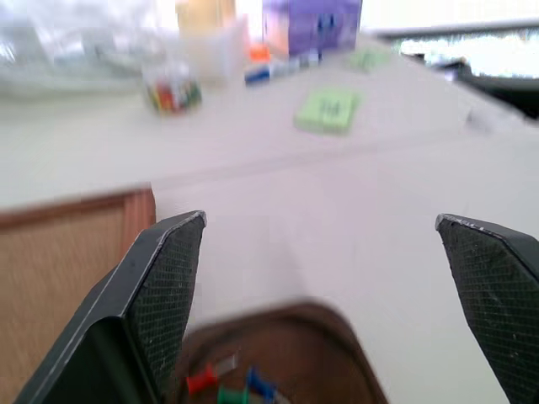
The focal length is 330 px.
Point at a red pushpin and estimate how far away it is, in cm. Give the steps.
Position in the image: (199, 382)
Edges: (187, 385), (237, 363)
Apparent size = sqrt((237 - 187)^2 + (385 - 363)^2) = 55 px
Physical size ≈ 2.3 cm
Depth = focal length * physical size / apparent size = 330 * 2.3 / 55 = 13.8 cm
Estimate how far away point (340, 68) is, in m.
0.448
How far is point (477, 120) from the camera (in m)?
0.331
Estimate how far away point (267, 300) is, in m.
0.177
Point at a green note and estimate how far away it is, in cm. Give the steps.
Position in the image: (328, 109)
Edges: (301, 109), (354, 111)
Apparent size = sqrt((354 - 301)^2 + (111 - 109)^2) = 53 px
Physical size ≈ 5.6 cm
Depth = focal length * physical size / apparent size = 330 * 5.6 / 53 = 34.9 cm
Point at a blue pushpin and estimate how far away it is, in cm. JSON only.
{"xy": [266, 389], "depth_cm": 13.9}
